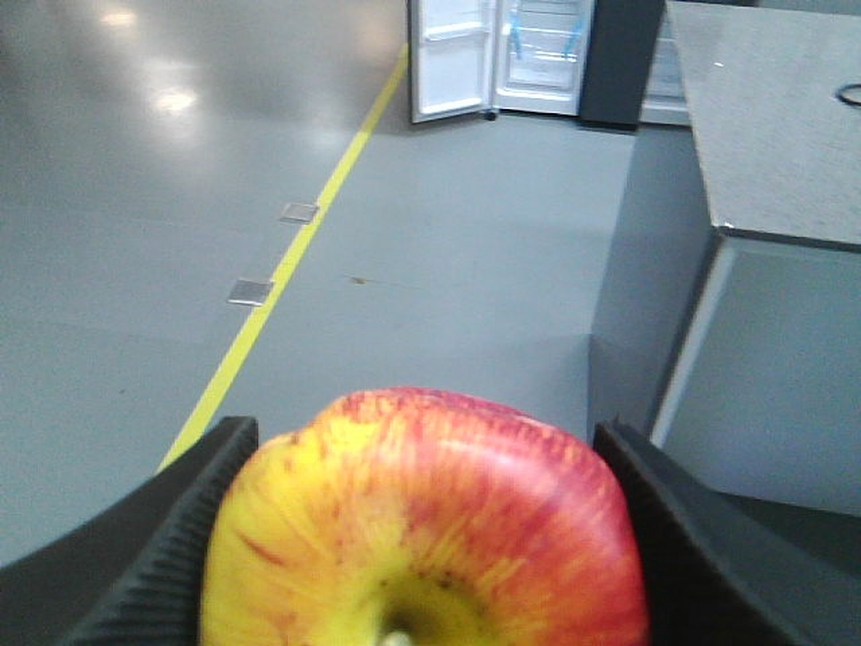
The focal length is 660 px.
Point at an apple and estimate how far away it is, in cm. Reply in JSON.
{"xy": [423, 517], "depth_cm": 8.9}
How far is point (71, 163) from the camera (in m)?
2.618
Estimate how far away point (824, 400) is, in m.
1.055
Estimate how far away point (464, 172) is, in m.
2.565
